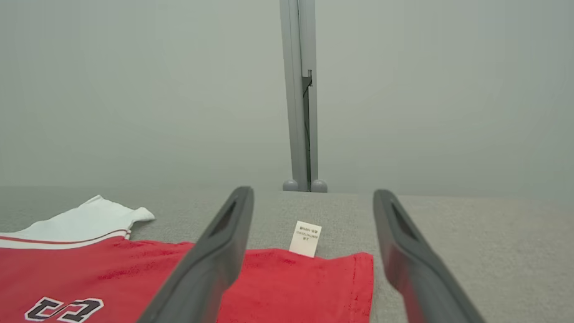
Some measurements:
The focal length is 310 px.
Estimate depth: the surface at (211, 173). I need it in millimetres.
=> 814
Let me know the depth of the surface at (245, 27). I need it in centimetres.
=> 65.8
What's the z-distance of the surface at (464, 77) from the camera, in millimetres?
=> 594
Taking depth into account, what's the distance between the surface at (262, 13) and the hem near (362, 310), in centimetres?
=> 59.6
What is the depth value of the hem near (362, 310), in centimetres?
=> 22.9
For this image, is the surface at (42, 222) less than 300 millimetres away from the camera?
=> no
